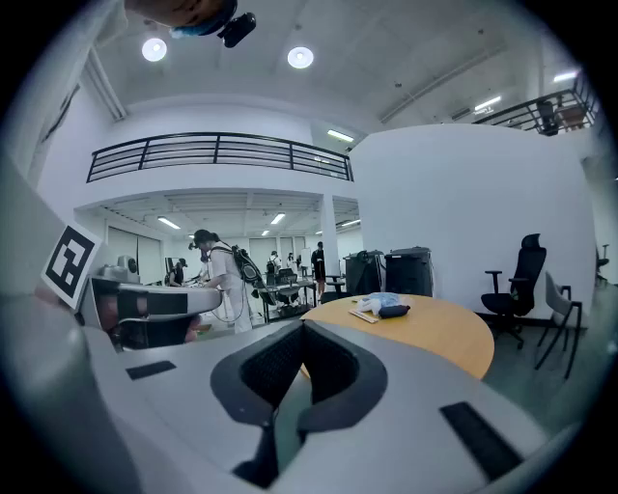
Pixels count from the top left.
Question: Compute the norm of the vector from the surface at (312, 239) to the surface at (356, 123).
A) 8.84 m
B) 4.54 m
C) 17.19 m
Answer: B

Question: Please estimate how far the surface at (392, 122) lies from the surface at (257, 209).
A) 25.55 m
B) 6.03 m
C) 12.41 m
D) 52.59 m
Answer: B

Question: If you measured straight from the surface at (380, 247) to the surface at (248, 188) with a ruler, what would you get?
A) 1.85 m
B) 2.61 m
Answer: B

Question: Along the viewing direction, how far away is the surface at (248, 188)?
A) 1.13 m
B) 0.58 m
C) 2.22 m
Answer: C

Question: Give me the range from the camera to the surface at (392, 122).
A) 7.84 m
B) 4.12 m
Answer: B

Question: How far off is the surface at (312, 239) from whoever took this picture?
A) 6.00 m
B) 1.64 m
C) 3.13 m
Answer: A

Question: How far is the surface at (211, 171) from me, looking through this camera?
A) 1.95 m
B) 1.00 m
Answer: A

